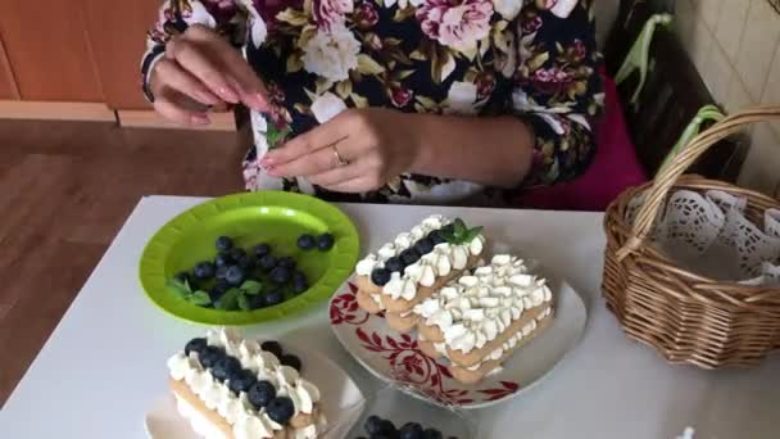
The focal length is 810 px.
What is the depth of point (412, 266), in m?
0.878
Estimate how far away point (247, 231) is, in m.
1.023
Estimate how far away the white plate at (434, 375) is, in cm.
84.2
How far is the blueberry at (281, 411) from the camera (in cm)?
72.9
